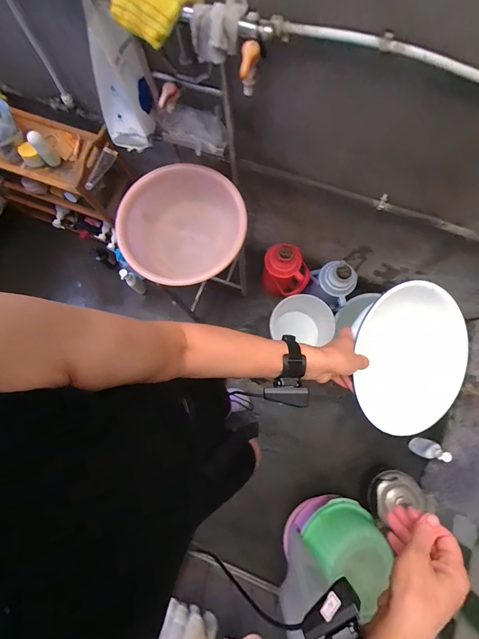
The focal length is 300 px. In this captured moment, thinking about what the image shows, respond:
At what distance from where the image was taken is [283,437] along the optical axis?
1386 mm

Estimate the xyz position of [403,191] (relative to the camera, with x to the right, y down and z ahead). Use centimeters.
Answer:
(56.6, -44.3, 102.3)

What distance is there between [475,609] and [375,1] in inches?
62.23

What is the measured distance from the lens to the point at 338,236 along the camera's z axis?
48.24 inches

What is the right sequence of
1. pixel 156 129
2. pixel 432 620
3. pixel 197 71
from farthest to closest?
pixel 156 129
pixel 197 71
pixel 432 620

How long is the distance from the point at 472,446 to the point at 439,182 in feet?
3.218

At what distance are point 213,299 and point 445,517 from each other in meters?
1.308

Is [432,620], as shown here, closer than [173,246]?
Yes

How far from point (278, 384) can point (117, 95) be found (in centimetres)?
76.3

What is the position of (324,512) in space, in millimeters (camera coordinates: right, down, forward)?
(336, 760, 1163)

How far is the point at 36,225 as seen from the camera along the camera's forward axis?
1417 mm

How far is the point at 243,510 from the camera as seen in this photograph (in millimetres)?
1268

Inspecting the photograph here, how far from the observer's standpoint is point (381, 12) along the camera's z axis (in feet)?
2.075

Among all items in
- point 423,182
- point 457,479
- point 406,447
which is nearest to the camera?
point 423,182

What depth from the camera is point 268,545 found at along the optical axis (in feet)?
4.364

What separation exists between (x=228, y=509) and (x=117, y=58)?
1530mm

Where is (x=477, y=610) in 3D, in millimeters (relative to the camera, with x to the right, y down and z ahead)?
(692, 844, 860)

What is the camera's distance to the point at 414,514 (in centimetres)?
38.7

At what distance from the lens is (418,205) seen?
1.043 meters

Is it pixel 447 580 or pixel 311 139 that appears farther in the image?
pixel 311 139

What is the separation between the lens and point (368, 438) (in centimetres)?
138.6

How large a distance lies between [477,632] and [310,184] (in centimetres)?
145.4

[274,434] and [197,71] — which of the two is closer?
[197,71]
